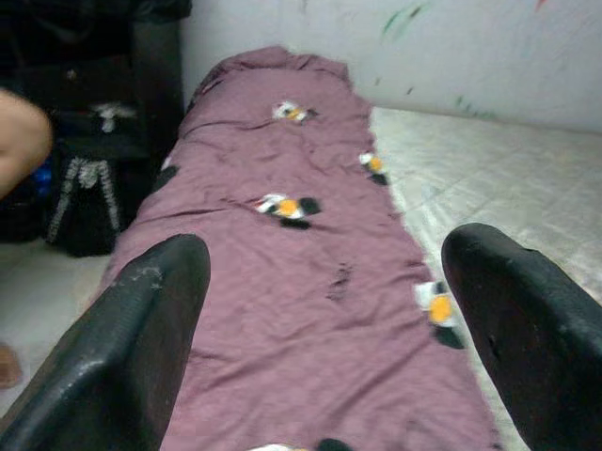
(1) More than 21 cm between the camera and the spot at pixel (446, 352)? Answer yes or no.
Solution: Yes.
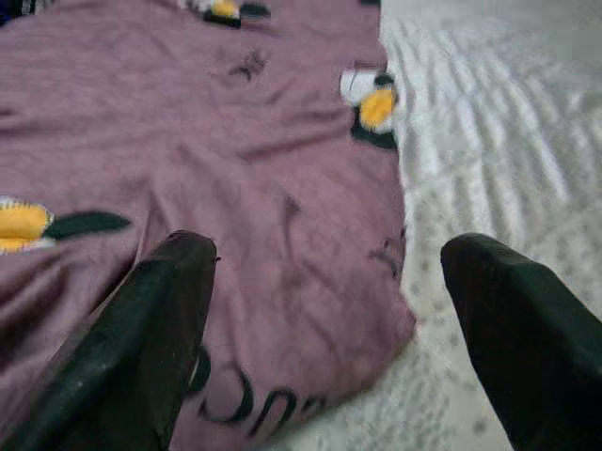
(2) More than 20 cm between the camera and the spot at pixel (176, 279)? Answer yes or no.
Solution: No.
